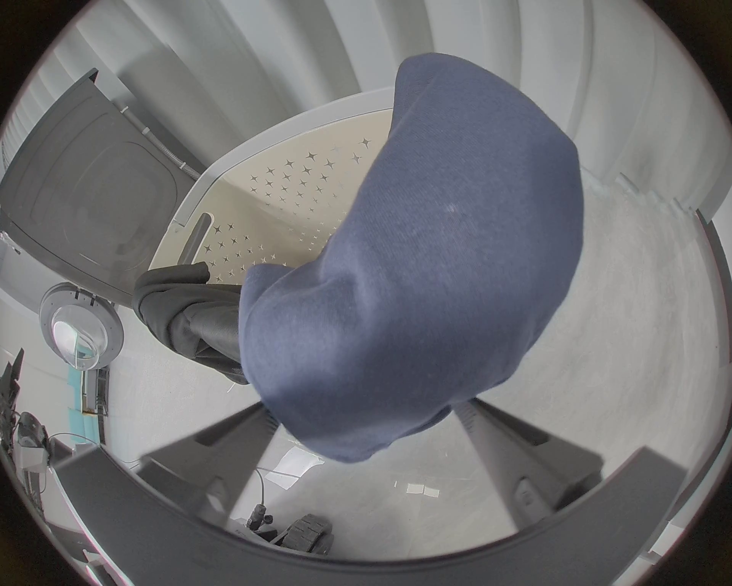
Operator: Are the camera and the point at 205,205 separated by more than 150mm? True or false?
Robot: True.
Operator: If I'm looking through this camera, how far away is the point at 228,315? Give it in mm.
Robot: From where the picture was taken, the point at 228,315 is about 148mm away.
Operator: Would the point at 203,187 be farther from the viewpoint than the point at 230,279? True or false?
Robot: False.
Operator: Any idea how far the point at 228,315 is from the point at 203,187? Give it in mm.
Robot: Measured point to point, the point at 228,315 and the point at 203,187 are 278mm apart.
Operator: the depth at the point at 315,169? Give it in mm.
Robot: The point at 315,169 has a depth from the camera of 261mm.
